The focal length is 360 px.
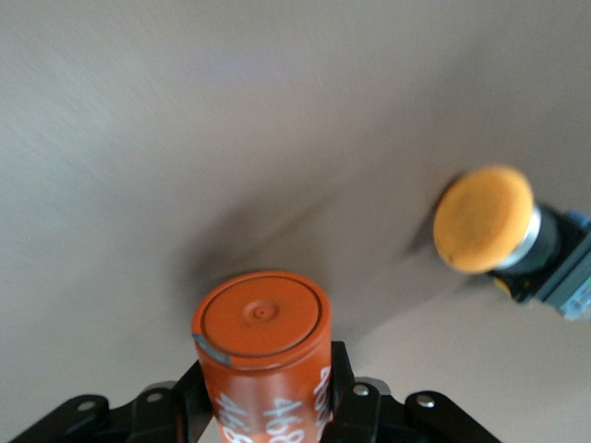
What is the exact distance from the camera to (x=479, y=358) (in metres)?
0.187

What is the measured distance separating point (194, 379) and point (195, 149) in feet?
0.266

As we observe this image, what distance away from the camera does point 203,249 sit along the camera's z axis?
14.0cm

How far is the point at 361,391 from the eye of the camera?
11.4 centimetres

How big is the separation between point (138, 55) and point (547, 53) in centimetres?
13.6

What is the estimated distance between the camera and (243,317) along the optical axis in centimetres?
11.7

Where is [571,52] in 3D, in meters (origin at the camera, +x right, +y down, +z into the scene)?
(0.095, -0.061, 0.124)

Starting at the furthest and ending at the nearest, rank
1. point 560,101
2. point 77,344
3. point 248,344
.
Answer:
point 77,344 → point 560,101 → point 248,344

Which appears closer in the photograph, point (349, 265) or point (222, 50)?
point (222, 50)

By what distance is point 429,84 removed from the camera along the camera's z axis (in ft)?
0.404

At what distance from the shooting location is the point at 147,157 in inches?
4.82

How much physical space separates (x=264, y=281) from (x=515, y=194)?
0.309 feet

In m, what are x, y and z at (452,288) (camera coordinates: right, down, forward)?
(0.071, 0.029, 0.164)

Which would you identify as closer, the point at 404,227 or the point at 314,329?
the point at 314,329

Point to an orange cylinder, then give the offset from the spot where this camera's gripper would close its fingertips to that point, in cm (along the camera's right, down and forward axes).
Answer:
[264, 346], offset (0.0, -2.6, -5.8)

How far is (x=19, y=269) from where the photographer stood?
134 mm

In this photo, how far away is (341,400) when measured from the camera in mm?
110

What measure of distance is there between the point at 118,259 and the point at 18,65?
0.070 metres
